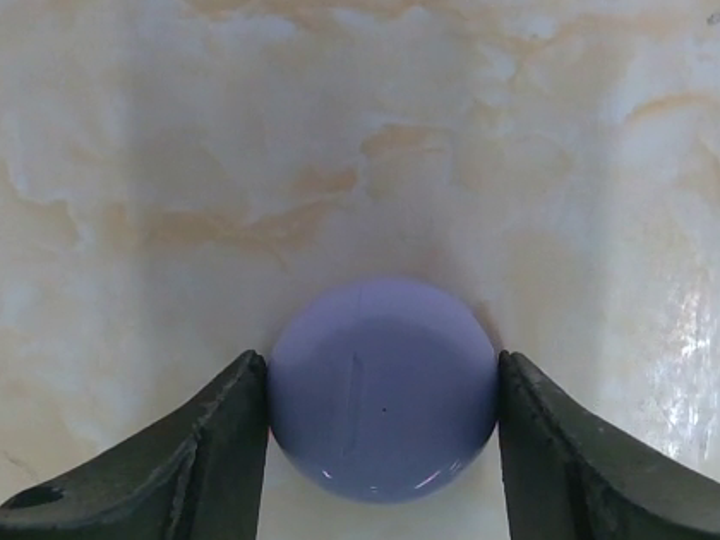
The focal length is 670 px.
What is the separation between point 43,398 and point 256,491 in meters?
0.063

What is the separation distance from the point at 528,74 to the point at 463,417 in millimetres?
72

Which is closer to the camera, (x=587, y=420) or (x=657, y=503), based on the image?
(x=657, y=503)

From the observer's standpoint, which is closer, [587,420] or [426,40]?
[587,420]

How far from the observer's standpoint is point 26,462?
162mm

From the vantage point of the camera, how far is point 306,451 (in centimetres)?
13.3

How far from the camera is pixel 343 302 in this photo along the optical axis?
13.3 cm

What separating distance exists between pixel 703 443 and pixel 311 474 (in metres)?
0.091

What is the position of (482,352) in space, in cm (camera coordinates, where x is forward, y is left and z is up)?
(13.3, -2.5, -1.6)

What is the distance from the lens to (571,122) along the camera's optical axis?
0.462 ft

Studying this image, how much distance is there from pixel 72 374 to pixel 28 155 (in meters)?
0.051

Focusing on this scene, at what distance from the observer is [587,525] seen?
79 millimetres

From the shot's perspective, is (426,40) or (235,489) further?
(426,40)

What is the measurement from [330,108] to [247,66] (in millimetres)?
20

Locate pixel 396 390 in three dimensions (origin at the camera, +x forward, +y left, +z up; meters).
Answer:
(0.129, -0.007, -0.023)

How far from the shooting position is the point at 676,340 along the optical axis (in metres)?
0.147

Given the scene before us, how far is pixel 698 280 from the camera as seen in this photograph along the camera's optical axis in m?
0.145

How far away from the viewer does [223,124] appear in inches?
5.73

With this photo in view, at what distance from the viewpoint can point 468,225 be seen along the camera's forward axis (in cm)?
14.6

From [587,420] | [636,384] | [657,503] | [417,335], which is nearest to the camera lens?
[657,503]

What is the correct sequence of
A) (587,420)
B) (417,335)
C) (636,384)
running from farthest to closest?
(636,384), (417,335), (587,420)

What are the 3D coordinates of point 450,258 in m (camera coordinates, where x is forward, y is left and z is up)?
(0.147, -0.020, 0.003)
